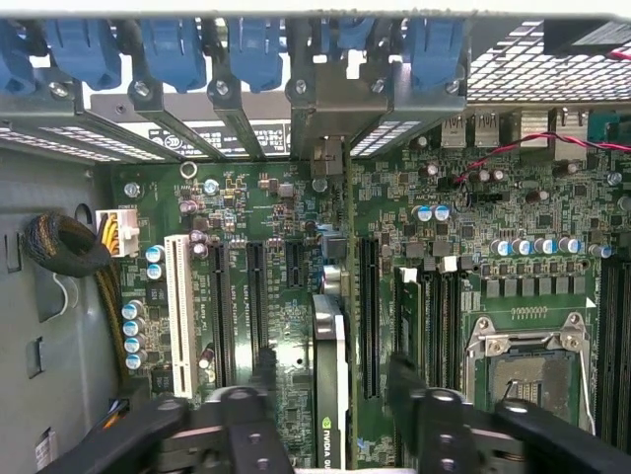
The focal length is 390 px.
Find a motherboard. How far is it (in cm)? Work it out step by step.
Position in the image: (430, 257)
Endpoints: (125, 335), (602, 266)
Apparent size = √((602 − 125)² + (335 − 266)²) = 482 px
Physical size ≈ 27.3 cm
Distance = focal length × physical size ÷ apparent size = 390 × 27.3 ÷ 482 = 22.1 cm
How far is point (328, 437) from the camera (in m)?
0.147
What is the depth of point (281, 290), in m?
0.215
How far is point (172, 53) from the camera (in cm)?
8.6
